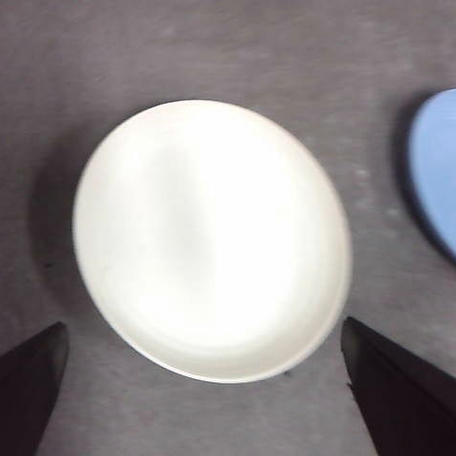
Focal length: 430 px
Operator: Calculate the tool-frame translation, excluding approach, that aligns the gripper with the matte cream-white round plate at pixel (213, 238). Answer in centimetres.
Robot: right by 0.4, then down by 5.0
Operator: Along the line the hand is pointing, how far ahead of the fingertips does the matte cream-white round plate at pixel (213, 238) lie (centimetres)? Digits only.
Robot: 19.7
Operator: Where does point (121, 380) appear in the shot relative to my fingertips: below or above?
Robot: below
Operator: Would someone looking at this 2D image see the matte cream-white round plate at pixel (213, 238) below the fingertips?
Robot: no
